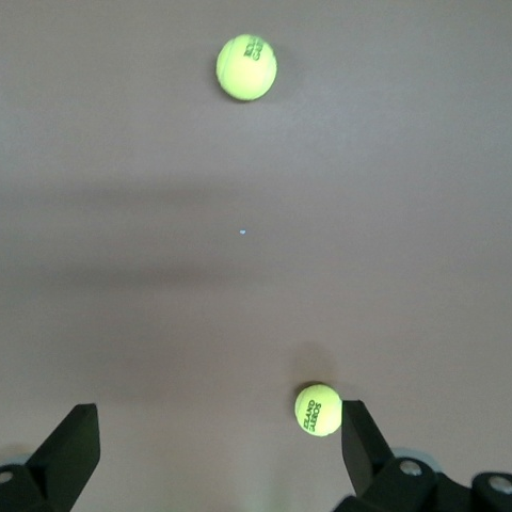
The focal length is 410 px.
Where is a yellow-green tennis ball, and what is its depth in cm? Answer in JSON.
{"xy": [246, 61], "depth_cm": 44.7}
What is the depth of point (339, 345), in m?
0.600
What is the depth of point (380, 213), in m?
0.553
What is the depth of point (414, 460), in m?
0.108
